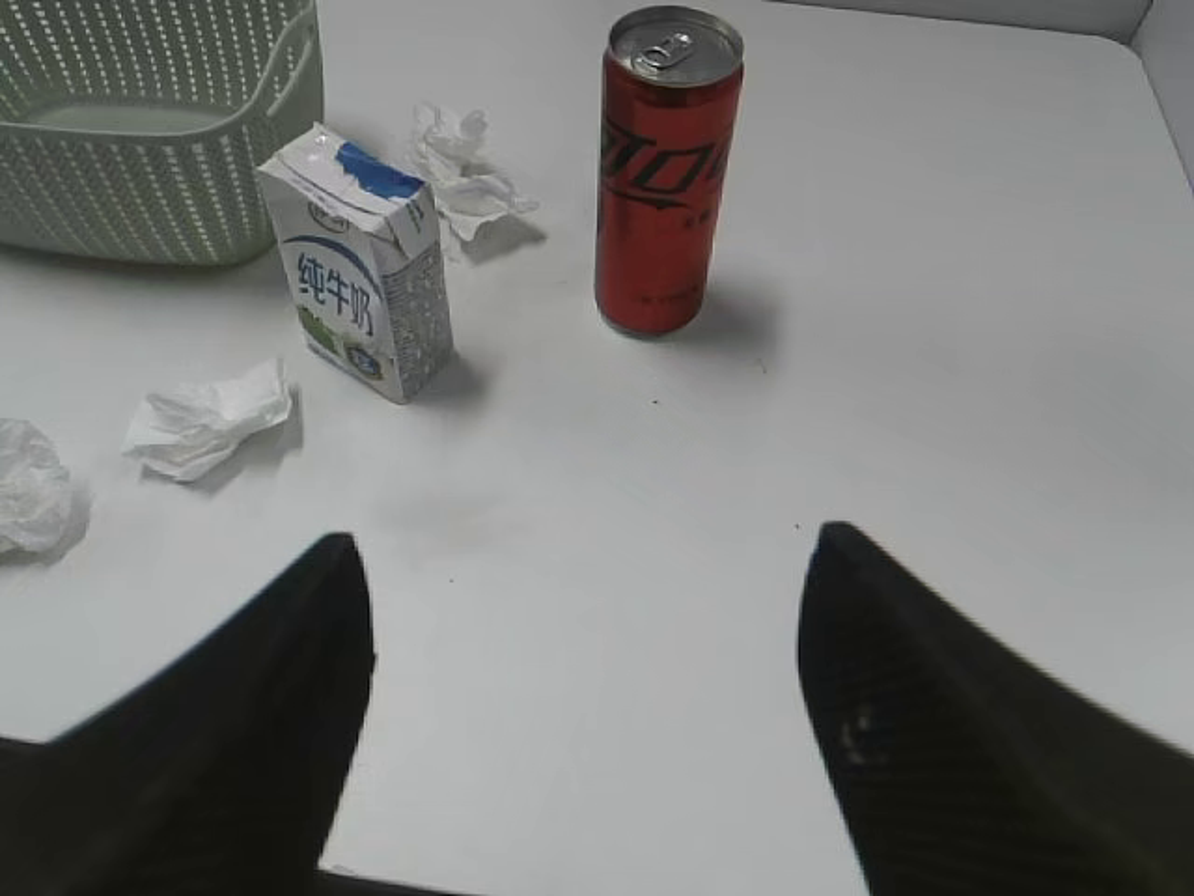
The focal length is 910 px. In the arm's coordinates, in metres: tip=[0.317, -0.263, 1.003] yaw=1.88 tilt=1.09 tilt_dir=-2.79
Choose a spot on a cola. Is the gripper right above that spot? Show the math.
Cola: at (670, 172)
Where the gripper would land: below the picture
Offset right in the picture ~ 0.028 m
Offset up in the picture ~ 0.256 m
Picture right, in the arm's axes = (cos(yaw), sin(yaw)) = (cos(1.88), sin(1.88)) = (-0.304, 0.953)
Picture up, in the arm's axes = (-sin(yaw), cos(yaw)) = (-0.953, -0.304)
Move = offset right * picture right + offset up * picture up = 0.028 * (-0.304, 0.953) + 0.256 * (-0.953, -0.304) = (-0.252, -0.051) m
Target = tip + move = (0.317, -0.263) + (-0.252, -0.051) = (0.065, -0.314) m
Length of the move = sqrt((-0.252)**2 + (-0.051)**2) = 0.257 m
Lined up (within 0.02 m)? 0.257 >= 0.02, so no
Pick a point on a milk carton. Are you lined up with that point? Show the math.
Milk carton: at (359, 262)
Where the gripper would land: below the picture
Offset right in the picture ~ -0.100 m
Offset up in the picture ~ 0.223 m
Picture right, in the arm's axes = (cos(yaw), sin(yaw)) = (cos(1.88), sin(1.88)) = (-0.304, 0.953)
Picture up, in the arm's axes = (-sin(yaw), cos(yaw)) = (-0.953, -0.304)
Move = offset right * picture right + offset up * picture up = -0.100 * (-0.304, 0.953) + 0.223 * (-0.953, -0.304) = (-0.182, -0.163) m
Target = tip + move = (0.317, -0.263) + (-0.182, -0.163) = (0.135, -0.426) m
Length of the move = sqrt((-0.182)**2 + (-0.163)**2) = 0.244 m
Lined up (within 0.02 m)? 0.244 >= 0.02, so no
